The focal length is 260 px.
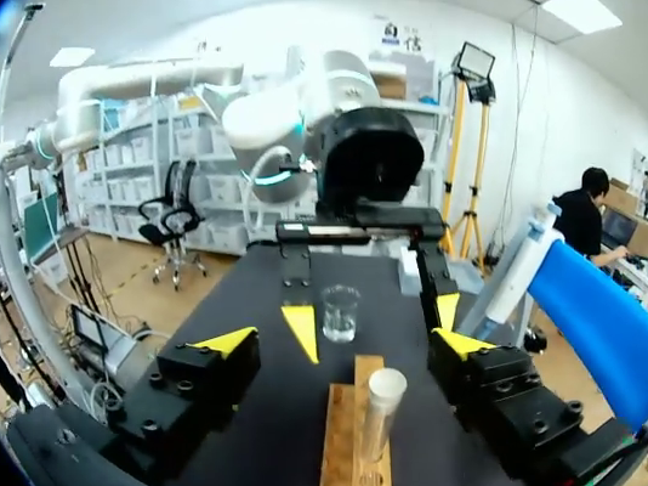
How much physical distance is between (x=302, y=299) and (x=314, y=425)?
0.793ft

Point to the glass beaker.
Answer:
[339,312]

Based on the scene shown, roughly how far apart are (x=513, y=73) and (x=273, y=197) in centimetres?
273.3

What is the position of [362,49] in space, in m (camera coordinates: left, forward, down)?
(-0.302, 1.803, -1.741)

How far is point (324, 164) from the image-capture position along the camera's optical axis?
0.166 m

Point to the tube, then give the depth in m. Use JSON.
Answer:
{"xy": [380, 411], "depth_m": 0.129}

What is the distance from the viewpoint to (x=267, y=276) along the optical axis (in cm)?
63.7

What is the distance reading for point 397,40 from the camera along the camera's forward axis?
1.706m

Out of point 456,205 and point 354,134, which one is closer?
point 354,134

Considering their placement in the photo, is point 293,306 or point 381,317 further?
point 381,317

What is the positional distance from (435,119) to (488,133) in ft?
1.852

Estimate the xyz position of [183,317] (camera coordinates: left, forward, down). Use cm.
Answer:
(97.1, 151.9, 50.7)

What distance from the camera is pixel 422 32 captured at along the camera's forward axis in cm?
161.9

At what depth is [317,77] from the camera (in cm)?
26.0

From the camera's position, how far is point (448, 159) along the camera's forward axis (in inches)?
60.22

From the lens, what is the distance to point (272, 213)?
2.168 meters

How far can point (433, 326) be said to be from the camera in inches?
6.47

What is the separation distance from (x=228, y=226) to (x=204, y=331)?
1804 mm

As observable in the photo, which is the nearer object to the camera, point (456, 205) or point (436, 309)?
point (436, 309)
